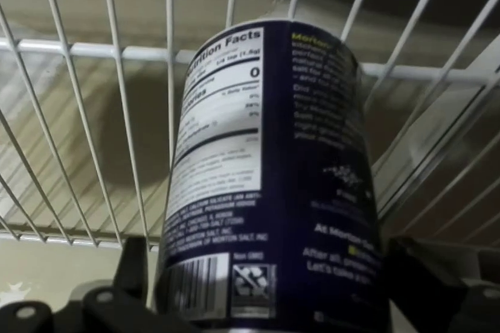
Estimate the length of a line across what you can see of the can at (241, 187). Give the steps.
True size ≈ 7.1 cm
Edge pixels: (169, 190), (372, 183)
Apparent size = sqrt((372 - 169)^2 + (190 - 183)^2) = 203 px
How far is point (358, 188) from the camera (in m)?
0.15
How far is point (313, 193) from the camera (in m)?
0.14
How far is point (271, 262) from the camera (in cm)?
12.6
